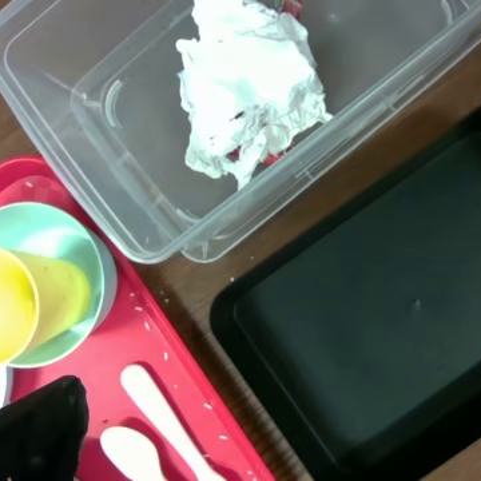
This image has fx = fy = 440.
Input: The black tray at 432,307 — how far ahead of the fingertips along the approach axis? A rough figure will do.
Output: 22 cm or so.
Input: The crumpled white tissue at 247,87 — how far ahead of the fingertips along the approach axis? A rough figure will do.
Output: 25 cm or so.
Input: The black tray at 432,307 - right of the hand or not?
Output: Yes
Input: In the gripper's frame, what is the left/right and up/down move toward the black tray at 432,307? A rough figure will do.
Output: Shift 11 cm right and 12 cm down.
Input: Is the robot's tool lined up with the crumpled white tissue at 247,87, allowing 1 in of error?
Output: No
